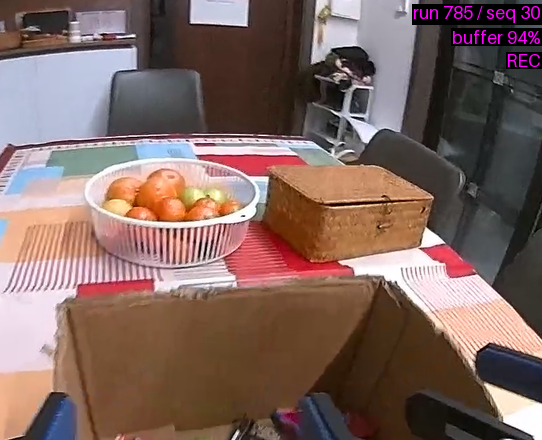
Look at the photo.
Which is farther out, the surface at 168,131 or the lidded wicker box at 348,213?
the surface at 168,131
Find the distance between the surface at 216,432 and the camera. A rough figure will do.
~32 cm
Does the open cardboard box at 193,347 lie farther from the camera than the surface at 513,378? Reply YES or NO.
YES
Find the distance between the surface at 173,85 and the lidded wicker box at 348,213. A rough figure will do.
~130 cm
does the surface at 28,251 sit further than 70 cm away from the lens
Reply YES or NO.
NO
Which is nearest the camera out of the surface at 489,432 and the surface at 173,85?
the surface at 489,432
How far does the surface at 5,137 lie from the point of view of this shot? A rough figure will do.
~168 cm
